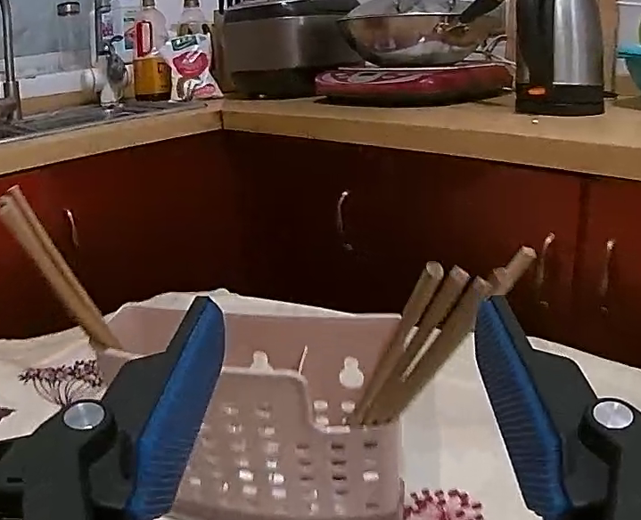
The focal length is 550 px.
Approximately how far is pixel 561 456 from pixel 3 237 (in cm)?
92.1

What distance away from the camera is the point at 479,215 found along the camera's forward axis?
0.718 metres

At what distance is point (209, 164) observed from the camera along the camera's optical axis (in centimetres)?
108.4

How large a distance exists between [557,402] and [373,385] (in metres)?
0.191

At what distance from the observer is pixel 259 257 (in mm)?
1128

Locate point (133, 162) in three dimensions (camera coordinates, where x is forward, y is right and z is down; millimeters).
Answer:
(961, -346, -171)

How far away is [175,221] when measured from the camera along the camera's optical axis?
105.7 centimetres

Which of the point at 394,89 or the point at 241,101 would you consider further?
the point at 241,101

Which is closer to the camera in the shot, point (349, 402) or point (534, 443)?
point (534, 443)

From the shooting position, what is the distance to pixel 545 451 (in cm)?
8.0

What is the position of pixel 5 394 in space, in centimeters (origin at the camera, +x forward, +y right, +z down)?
(48.9, -32.2, 15.0)

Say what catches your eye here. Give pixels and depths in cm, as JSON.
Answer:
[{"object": "holder", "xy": [298, 453], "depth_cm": 31.0}]

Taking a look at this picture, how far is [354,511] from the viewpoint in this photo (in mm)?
330

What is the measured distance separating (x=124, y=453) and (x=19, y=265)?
89.5cm

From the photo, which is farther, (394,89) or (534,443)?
(394,89)

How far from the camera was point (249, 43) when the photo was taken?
1126 millimetres

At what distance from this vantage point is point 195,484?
342mm

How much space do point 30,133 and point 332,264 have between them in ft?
1.985
